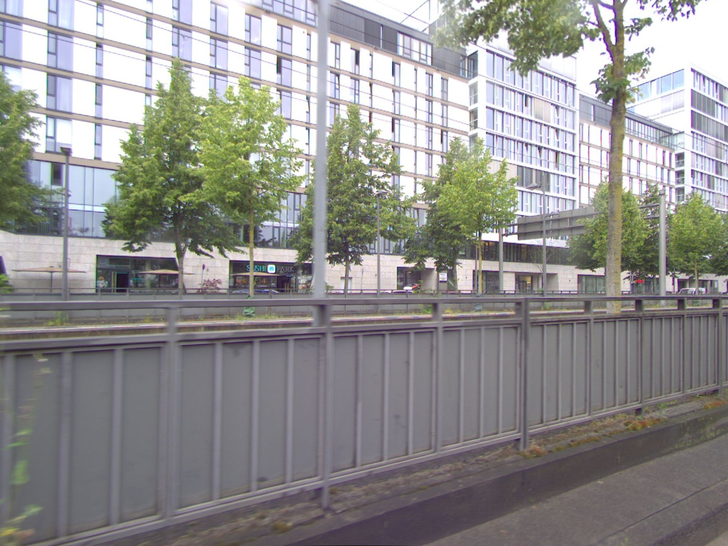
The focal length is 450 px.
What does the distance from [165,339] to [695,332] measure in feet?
31.8

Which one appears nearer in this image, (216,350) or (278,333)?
(216,350)

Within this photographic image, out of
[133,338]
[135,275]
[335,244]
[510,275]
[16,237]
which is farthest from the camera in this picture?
[510,275]

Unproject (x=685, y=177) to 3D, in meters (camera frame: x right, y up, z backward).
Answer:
(55.60, 15.84, -78.08)

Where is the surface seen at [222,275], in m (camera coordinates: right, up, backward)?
(-12.08, -0.16, -38.05)

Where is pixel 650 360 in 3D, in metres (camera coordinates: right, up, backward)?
(2.41, -0.70, -3.78)

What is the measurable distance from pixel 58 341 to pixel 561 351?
9.94 m

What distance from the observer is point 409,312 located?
15891 mm

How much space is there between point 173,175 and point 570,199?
52.4 meters

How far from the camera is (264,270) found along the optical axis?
38.0 meters

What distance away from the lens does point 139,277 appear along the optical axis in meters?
40.2

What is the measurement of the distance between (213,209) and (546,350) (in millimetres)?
26374

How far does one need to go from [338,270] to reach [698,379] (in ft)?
132

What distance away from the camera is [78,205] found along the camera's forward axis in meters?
32.7

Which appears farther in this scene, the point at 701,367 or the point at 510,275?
the point at 510,275

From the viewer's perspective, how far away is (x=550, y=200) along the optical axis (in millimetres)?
58683

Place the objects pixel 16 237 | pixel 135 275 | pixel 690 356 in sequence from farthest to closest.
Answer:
pixel 135 275, pixel 16 237, pixel 690 356

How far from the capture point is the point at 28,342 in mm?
9041

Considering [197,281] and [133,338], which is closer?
[133,338]

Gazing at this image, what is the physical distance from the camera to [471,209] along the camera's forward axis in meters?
19.2

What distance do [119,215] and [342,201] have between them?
480 inches

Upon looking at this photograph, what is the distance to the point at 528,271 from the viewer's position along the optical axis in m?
62.7

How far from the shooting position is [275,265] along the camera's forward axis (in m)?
40.8
